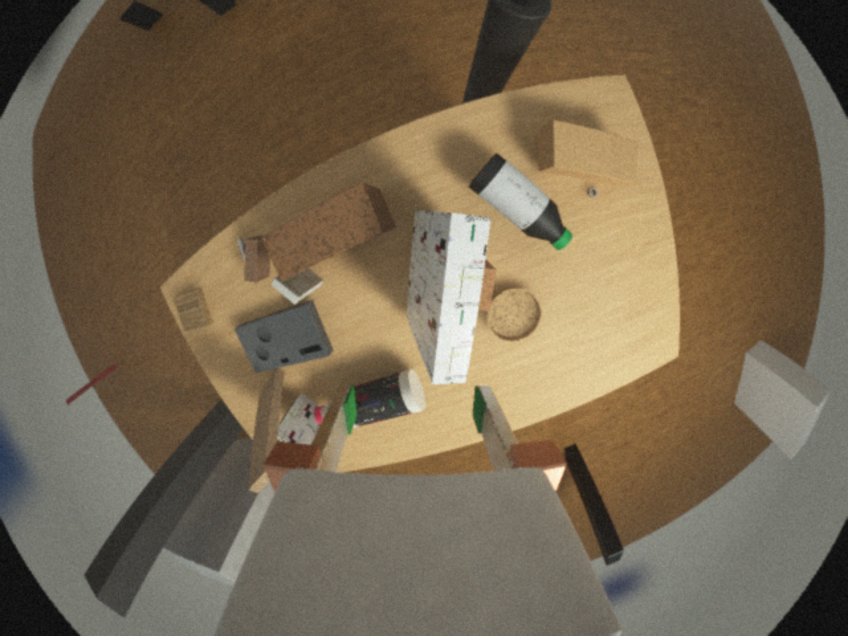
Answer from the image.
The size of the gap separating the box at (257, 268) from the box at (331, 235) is 4 centimeters.
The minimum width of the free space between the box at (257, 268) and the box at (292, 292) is 5 centimeters.
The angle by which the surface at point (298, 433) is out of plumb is 0 degrees.
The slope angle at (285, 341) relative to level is 0 degrees.
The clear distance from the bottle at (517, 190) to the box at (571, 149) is 3 centimeters.
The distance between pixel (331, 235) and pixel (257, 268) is 16 centimeters.
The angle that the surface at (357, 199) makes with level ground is 0 degrees.
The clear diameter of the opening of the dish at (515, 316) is 7 centimeters.
